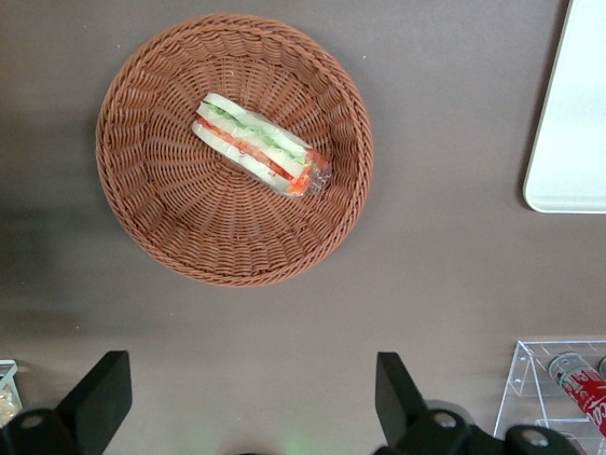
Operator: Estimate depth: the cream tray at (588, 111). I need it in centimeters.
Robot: Its depth is about 48.4 centimeters.
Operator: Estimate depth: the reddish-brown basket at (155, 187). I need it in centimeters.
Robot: Its depth is about 49.6 centimeters.
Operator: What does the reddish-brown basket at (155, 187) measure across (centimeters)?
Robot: Around 28.9 centimeters, I'd say.
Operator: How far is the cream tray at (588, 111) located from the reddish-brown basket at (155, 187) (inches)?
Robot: I'd say 20.2 inches.
